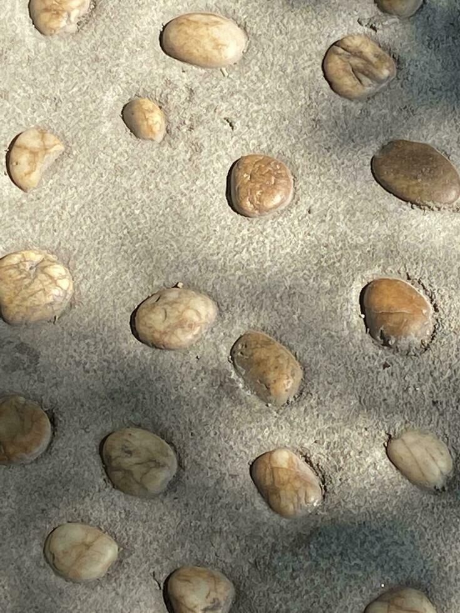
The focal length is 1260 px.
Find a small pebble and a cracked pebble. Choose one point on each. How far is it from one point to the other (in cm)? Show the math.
Small pebble: at (204, 40), depth ≈ 76.2 cm
Cracked pebble: at (174, 318), depth ≈ 70.6 cm
Gap across the image ≈ 16.8 cm
Depth gap = 76.2 - 70.6 = 5.6 cm
Distance = √(gap across the image² + depth gap²) = √(16.8² + 5.6²) = 17.7 cm
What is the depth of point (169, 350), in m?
0.711
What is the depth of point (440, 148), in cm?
75.7
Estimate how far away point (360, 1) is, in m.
0.793
